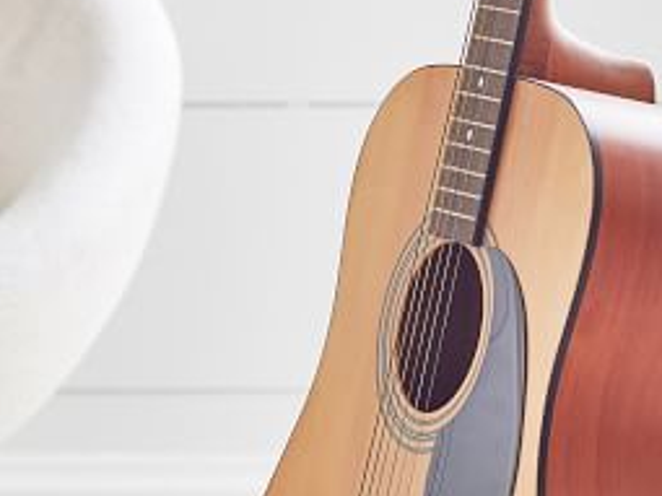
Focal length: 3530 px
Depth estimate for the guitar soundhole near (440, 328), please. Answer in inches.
about 80.9 in
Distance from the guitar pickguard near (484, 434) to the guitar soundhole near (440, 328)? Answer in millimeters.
about 91 mm
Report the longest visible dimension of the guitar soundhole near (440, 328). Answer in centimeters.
about 10.1 cm
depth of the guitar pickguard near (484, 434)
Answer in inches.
about 78.5 in
